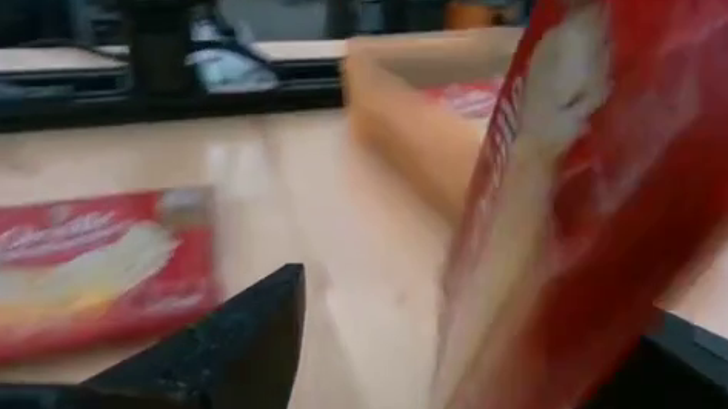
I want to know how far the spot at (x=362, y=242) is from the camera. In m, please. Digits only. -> 0.282
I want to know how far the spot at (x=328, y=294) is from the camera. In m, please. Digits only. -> 0.247
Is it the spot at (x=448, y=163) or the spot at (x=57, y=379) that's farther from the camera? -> spot at (x=448, y=163)
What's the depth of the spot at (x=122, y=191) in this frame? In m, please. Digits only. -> 0.302
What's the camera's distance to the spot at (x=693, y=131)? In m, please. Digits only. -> 0.046
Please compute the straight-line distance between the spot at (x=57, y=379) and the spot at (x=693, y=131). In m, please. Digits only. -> 0.226
